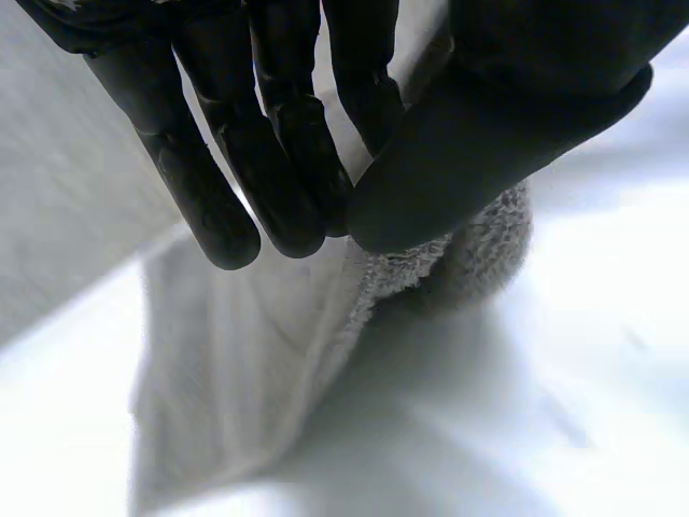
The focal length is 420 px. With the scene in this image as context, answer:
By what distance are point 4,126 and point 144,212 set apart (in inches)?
8.15

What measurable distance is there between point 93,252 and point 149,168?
15.9 centimetres

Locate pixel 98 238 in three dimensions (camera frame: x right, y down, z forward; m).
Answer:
(-0.386, -0.037, 0.656)

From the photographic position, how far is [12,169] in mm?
579

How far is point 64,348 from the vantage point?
18.86 inches

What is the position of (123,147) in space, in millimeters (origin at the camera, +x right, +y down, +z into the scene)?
(-347, -180, 655)

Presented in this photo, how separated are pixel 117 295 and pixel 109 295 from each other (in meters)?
0.025

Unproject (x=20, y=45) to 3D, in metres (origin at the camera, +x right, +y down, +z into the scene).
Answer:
(-0.435, -0.290, 0.562)

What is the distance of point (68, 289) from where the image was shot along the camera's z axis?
0.644 meters

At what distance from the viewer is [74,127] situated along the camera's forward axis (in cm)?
61.3

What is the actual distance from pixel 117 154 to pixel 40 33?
0.176 metres

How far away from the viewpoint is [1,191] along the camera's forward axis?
577mm

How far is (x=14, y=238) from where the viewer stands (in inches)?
23.42

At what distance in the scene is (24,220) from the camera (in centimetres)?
59.8

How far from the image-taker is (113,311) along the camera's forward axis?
0.516 metres

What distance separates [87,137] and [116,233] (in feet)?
0.487

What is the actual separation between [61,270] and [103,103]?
260 millimetres

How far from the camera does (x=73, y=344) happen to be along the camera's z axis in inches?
18.86
